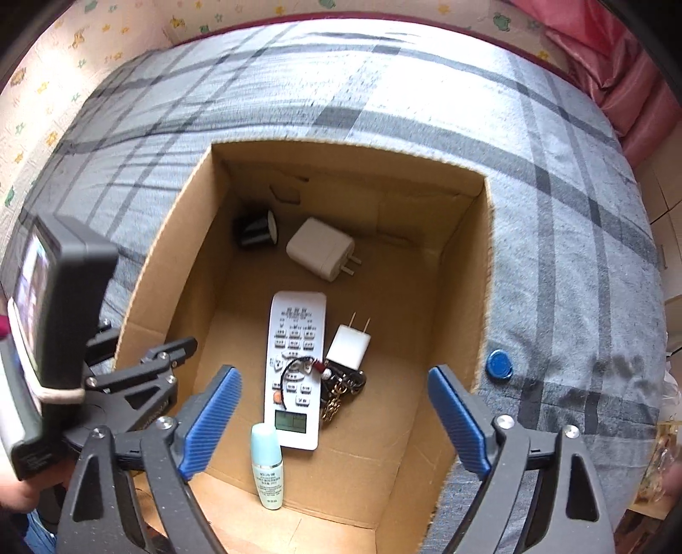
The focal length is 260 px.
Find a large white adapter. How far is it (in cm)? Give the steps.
Pixel: (322, 253)
Edges: (312, 272), (338, 230)
Apparent size = √((338 − 312)² + (272 − 230)²) = 49 px
True size ≈ 4.4 cm
Distance from the camera = focal length × true size / apparent size = 260 × 4.4 / 49 = 23.3 cm
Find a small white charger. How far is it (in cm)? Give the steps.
Pixel: (350, 347)
Edges: (335, 335), (366, 348)
Apparent size = √((366 − 335)² + (348 − 335)²) = 34 px
True size ≈ 2.6 cm
Distance from the camera = focal length × true size / apparent size = 260 × 2.6 / 34 = 19.9 cm
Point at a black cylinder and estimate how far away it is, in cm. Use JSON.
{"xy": [256, 230], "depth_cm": 23.7}
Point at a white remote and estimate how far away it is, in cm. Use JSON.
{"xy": [294, 366], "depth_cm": 20.5}
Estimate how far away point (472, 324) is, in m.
0.133
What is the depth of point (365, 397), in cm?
21.2
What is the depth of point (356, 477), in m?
0.191
